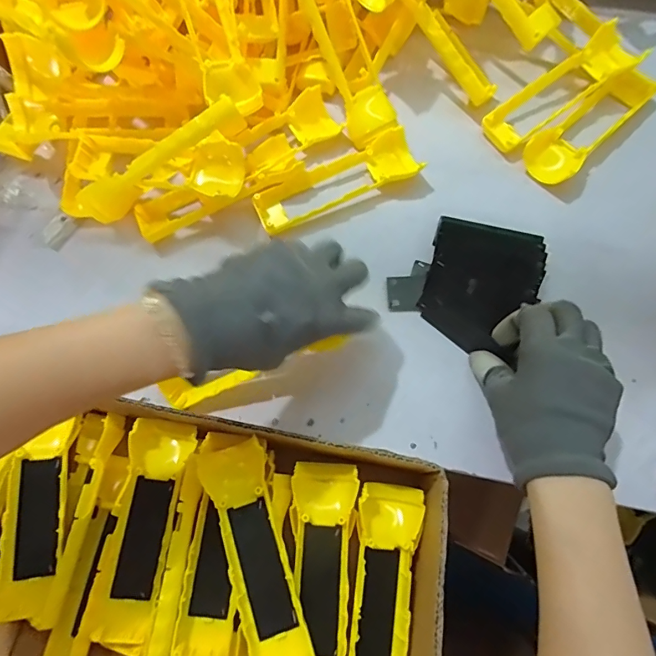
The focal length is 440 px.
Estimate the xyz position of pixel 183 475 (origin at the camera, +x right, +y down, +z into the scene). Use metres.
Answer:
(-0.117, 0.120, 0.361)

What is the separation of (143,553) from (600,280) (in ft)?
1.518

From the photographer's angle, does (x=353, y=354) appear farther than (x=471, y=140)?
No

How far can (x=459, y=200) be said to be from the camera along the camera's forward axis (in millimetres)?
438

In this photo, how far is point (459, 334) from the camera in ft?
1.238

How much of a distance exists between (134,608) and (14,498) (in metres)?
0.134

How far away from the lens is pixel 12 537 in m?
0.358

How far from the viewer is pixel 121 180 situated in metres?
0.399

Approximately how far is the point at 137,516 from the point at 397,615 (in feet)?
0.724

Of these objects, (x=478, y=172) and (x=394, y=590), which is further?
(x=478, y=172)

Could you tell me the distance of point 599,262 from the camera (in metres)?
0.413

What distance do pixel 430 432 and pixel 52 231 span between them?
15.80 inches

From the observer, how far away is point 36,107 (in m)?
0.427

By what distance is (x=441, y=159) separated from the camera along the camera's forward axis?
0.449m

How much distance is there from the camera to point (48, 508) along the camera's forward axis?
0.384 m

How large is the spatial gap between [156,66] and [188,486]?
15.88 inches

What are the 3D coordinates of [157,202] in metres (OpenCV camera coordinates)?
(-0.166, -0.122, 0.433)

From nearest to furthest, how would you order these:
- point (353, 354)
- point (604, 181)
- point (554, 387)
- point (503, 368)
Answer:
1. point (554, 387)
2. point (503, 368)
3. point (353, 354)
4. point (604, 181)

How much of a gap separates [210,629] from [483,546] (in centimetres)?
35.9

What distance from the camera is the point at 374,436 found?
1.214 ft

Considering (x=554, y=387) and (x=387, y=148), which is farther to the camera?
(x=387, y=148)

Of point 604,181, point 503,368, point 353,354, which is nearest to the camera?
point 503,368

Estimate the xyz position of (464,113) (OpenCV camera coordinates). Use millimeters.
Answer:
(144, -226, 468)
